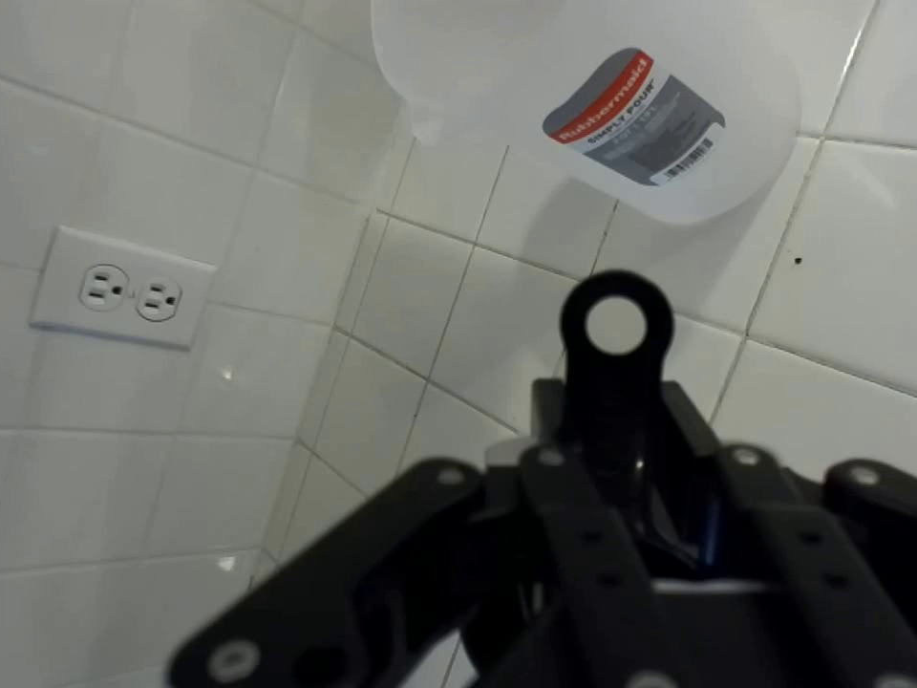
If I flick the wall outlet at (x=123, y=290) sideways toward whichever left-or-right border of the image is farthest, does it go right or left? right
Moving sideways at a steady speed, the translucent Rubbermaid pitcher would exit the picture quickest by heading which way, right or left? right
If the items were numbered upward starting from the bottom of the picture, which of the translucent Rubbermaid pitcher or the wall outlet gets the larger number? the translucent Rubbermaid pitcher
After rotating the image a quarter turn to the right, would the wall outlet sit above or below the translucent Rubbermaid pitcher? above
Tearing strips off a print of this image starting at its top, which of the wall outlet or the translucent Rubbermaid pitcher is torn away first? the translucent Rubbermaid pitcher
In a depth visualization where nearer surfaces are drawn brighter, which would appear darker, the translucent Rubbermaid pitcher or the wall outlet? the wall outlet
